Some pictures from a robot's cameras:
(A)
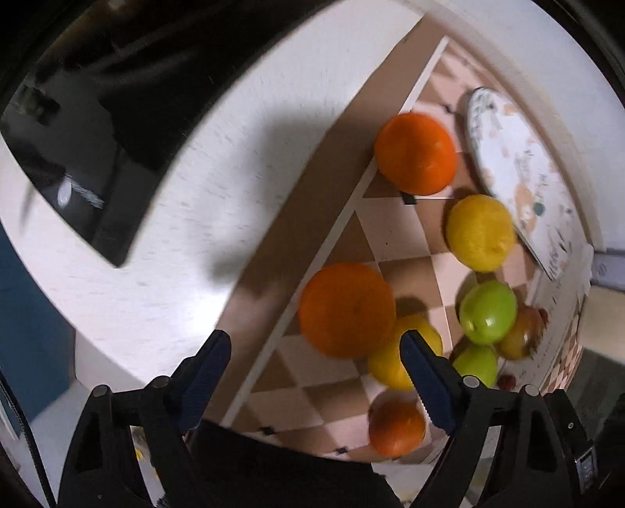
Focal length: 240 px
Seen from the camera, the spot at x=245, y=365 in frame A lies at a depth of 151 mm.
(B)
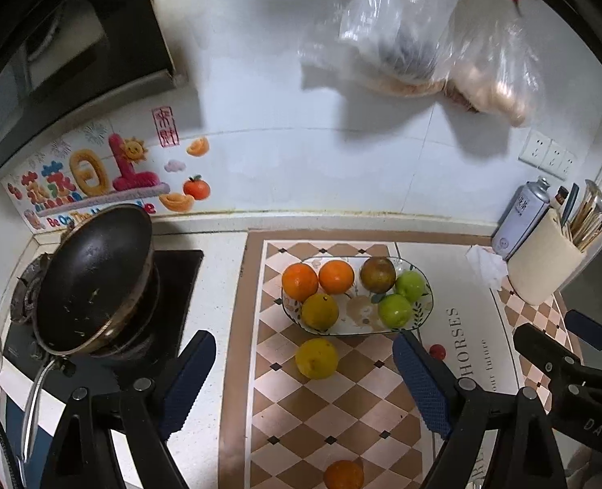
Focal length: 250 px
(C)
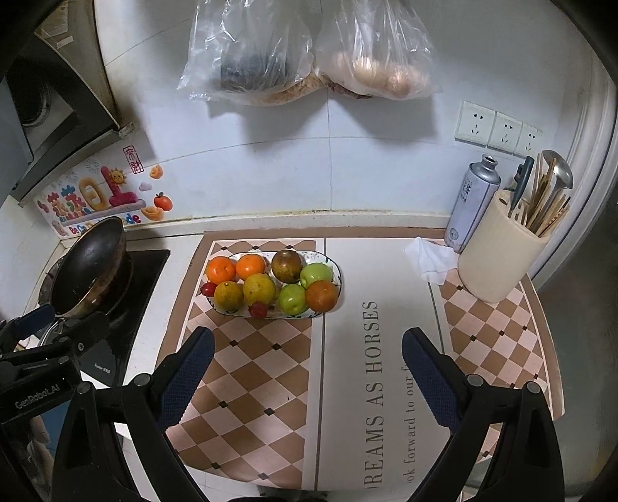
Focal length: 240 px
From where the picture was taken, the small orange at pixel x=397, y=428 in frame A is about 155 mm away.
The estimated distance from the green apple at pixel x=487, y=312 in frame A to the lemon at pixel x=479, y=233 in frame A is 63 mm.
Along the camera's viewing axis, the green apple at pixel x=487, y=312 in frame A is 150 mm out.
